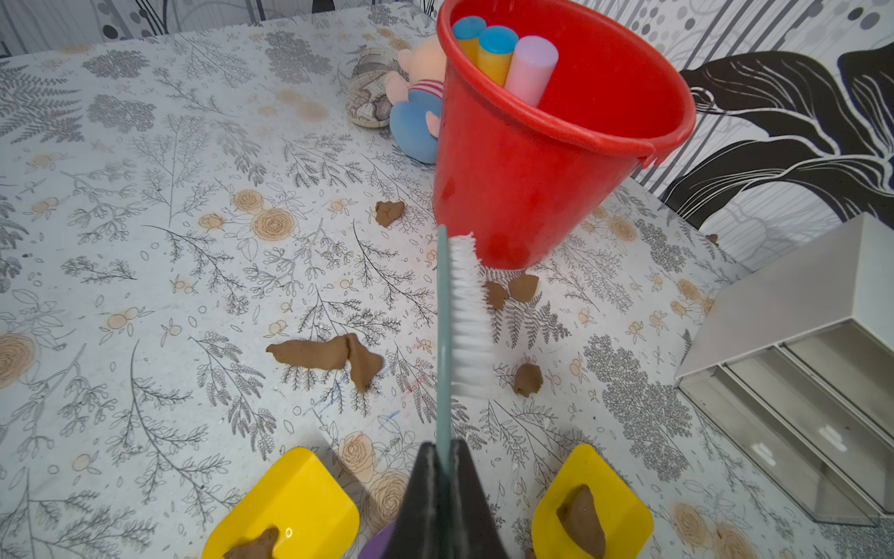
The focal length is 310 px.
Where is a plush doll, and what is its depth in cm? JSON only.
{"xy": [417, 96], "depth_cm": 35.3}
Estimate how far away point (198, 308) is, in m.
0.266
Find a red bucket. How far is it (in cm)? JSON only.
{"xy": [532, 166], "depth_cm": 22.4}
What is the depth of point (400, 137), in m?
0.377
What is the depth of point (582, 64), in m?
0.322
